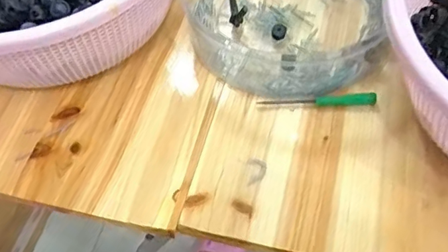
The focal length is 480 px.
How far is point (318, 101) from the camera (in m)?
0.40
